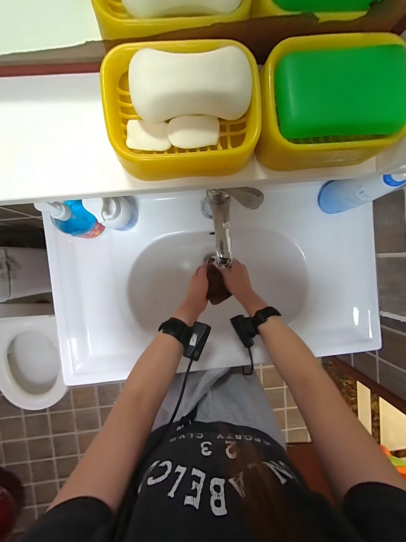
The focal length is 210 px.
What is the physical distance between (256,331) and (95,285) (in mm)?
403

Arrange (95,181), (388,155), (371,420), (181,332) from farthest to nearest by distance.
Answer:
(371,420) > (181,332) > (95,181) > (388,155)

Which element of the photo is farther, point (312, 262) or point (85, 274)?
point (312, 262)

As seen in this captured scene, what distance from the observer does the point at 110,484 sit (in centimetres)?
21.3

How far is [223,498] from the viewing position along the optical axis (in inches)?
8.18

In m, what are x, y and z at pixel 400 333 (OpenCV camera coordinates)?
(0.808, 0.255, 0.854)

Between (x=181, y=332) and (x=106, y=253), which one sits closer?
(x=181, y=332)

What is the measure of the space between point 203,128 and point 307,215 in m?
0.47

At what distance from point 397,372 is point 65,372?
124.6 centimetres

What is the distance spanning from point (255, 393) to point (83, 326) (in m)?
0.47

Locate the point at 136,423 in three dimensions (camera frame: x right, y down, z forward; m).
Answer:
(-0.092, 0.211, 0.290)

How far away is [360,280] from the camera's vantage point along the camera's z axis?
0.56 meters

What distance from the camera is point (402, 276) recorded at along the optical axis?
0.48 meters

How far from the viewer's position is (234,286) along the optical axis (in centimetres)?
51.0

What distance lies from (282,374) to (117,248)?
472 millimetres

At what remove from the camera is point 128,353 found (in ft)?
1.76

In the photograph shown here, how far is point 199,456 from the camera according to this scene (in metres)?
0.24

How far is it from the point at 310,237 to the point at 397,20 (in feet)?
1.48

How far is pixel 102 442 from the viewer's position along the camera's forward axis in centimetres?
26.2

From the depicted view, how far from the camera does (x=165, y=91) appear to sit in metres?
0.15

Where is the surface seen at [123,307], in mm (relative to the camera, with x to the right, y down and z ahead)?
(-205, 95, 540)

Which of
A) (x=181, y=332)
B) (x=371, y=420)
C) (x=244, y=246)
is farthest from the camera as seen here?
(x=371, y=420)
